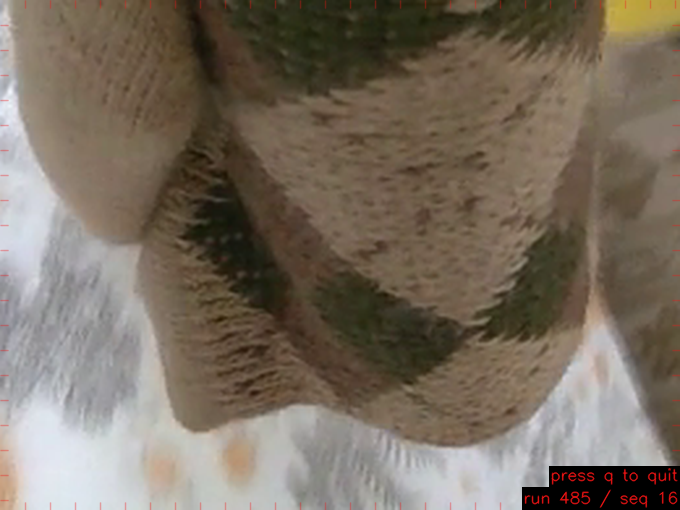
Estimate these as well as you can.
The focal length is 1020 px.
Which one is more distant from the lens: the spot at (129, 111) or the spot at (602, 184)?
The spot at (602, 184)

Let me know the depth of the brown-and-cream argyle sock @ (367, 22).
6.2 cm

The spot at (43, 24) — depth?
7.3 cm

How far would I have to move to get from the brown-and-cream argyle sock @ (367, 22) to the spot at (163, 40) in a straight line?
1.7 cm

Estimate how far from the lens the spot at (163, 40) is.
7.1 cm

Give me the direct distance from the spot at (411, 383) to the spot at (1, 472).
24.7 cm

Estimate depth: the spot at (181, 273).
8.6 cm

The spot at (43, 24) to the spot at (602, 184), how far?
73.8 cm

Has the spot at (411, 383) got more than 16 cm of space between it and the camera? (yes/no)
No

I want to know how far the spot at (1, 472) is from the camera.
29.8 cm

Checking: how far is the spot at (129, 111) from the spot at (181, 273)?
1.7 cm

